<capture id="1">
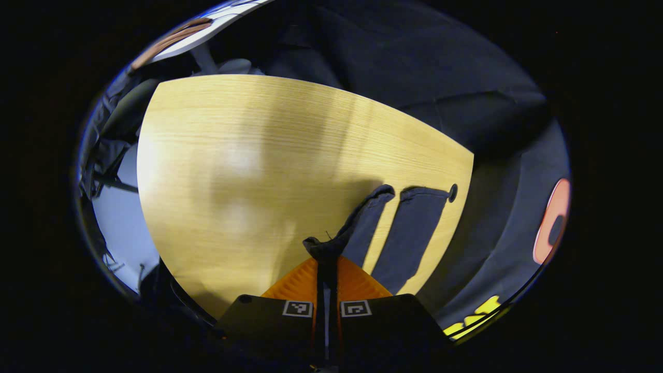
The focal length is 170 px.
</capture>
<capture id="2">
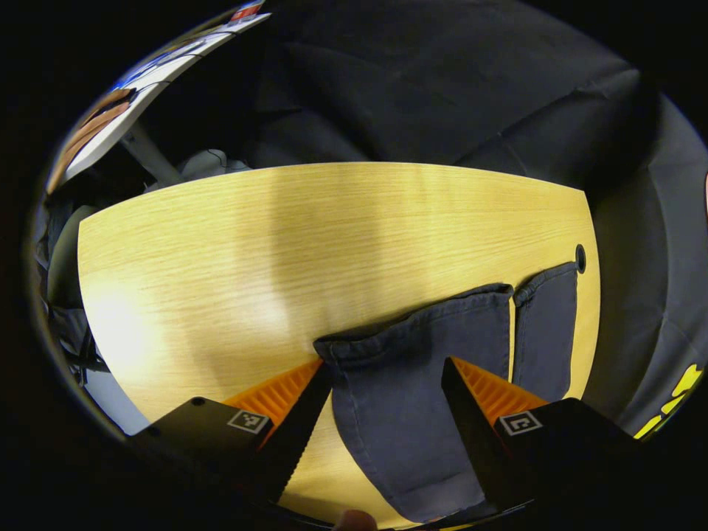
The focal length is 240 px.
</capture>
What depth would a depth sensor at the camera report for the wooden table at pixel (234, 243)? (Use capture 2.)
about 13.7 centimetres

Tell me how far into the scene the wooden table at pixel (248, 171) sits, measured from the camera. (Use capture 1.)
about 17.0 centimetres

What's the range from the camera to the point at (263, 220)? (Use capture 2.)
about 14.2 centimetres

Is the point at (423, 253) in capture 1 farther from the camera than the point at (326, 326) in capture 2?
yes

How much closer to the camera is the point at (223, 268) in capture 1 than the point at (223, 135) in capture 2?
49.0 centimetres

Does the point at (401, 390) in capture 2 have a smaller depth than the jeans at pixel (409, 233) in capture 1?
yes

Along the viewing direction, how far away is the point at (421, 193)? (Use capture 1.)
about 28.0 centimetres

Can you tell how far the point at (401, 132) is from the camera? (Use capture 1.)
about 23.2 centimetres

